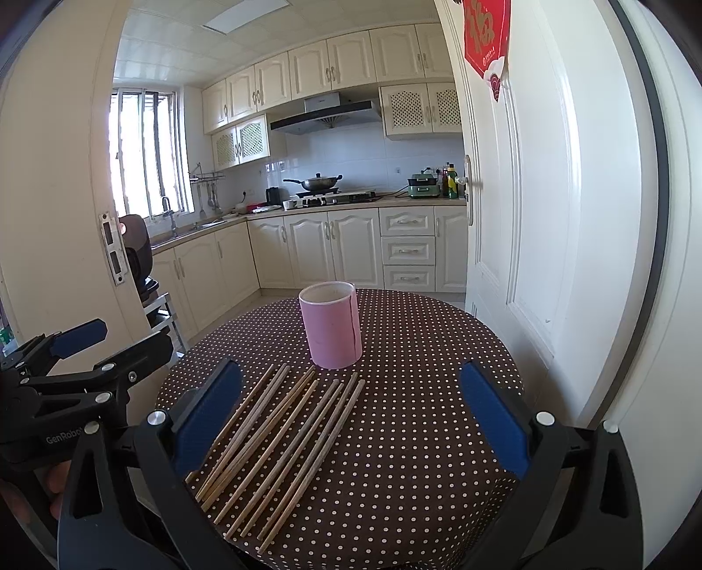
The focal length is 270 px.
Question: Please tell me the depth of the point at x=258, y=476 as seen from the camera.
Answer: Roughly 217 mm from the viewpoint.

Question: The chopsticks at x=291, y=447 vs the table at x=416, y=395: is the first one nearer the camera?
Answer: yes

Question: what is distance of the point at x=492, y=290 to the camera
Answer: Roughly 679 mm.

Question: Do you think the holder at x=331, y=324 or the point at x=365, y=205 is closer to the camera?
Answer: Closer: the holder at x=331, y=324

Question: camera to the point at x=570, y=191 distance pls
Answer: Approximately 265 mm.

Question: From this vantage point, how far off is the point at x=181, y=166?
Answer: Roughly 2015 mm.

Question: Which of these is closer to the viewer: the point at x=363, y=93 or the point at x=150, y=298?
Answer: Pretty sure it's the point at x=150, y=298.

